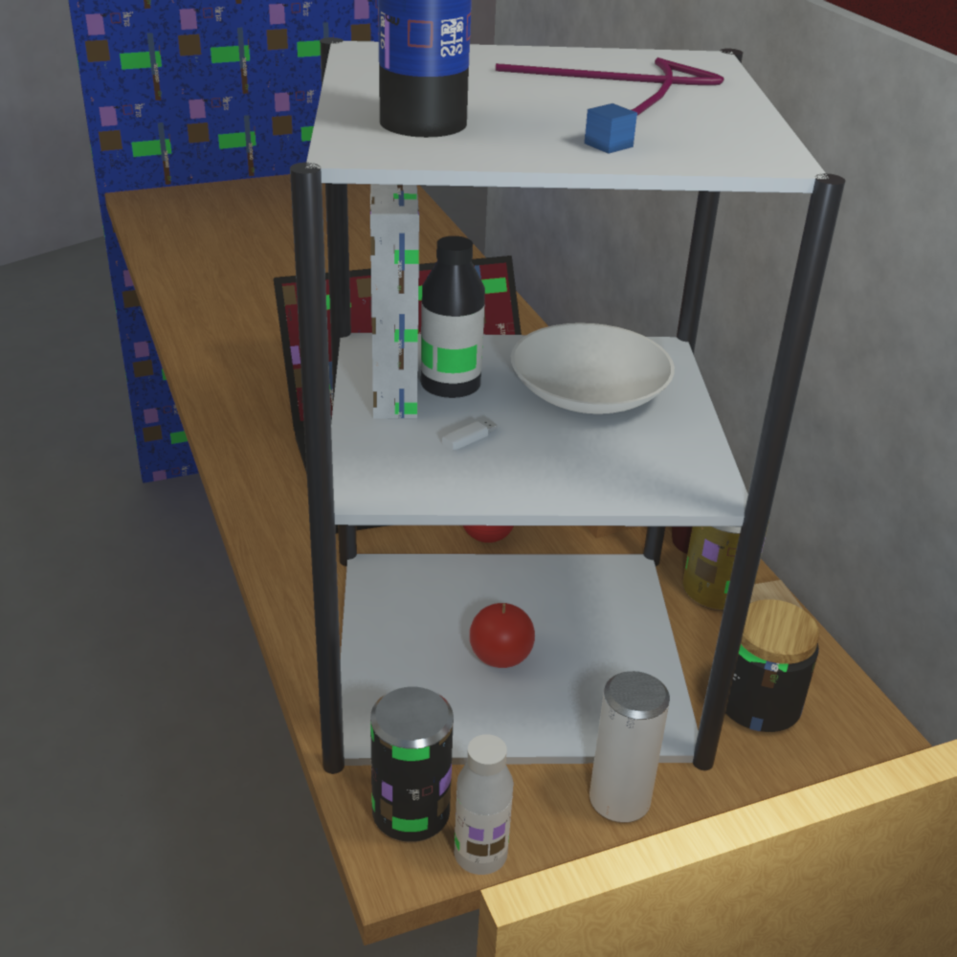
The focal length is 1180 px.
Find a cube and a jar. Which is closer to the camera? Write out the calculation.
Cube: at (610, 127), depth: about 76.4 cm
Jar: at (773, 666), depth: about 104.9 cm
Compare the depths: 76.4 < 104.9
Answer: cube
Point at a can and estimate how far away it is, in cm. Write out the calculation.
Pixel: (411, 763)
Opposite edges: (411, 686), (411, 841)
Apparent size = 841 - 686 = 155 px
Actual size: about 13.2 cm
Depth = focal length * actual size / apparent size = 1180 * 13.2 / 155 = 100.5 cm
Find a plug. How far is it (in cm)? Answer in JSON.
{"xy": [468, 434], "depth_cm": 96.7}
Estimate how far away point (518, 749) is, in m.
1.058
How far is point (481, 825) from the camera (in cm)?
92.5
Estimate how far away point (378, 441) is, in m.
0.971
